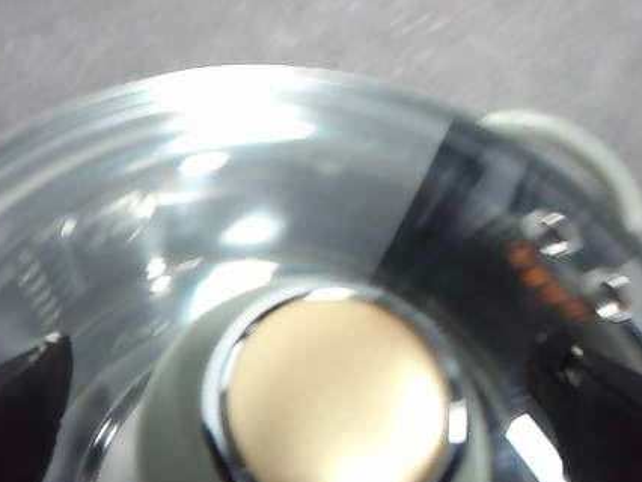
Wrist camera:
gripper lateral delta to the knob at pixel <333, 419>: 0.5 cm to the right
the knob at pixel <333, 419> offset above or below gripper aim (wrist camera): 0.6 cm down
